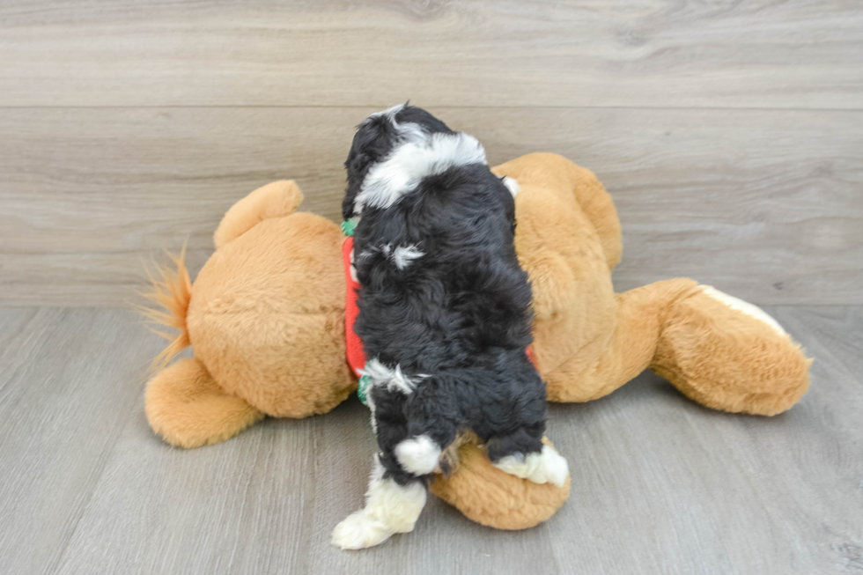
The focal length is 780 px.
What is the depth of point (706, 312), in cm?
62.0
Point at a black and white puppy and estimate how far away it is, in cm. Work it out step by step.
Location: (438, 316)
Edge pixels: (410, 527), (424, 112)
Apparent size = sqrt((424 - 410)^2 + (527 - 112)^2) = 415 px
True size ≈ 26.6 cm
Distance = focal length * true size / apparent size = 780 * 26.6 / 415 = 50.0 cm
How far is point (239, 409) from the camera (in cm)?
60.9
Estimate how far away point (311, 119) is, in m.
0.68
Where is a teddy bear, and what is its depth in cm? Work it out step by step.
Location: (576, 328)
Edge pixels: (143, 312), (808, 359)
Apparent size = sqrt((808 - 143)^2 + (359 - 312)^2) = 667 px
True size ≈ 51.2 cm
Distance = focal length * true size / apparent size = 780 * 51.2 / 667 = 59.9 cm
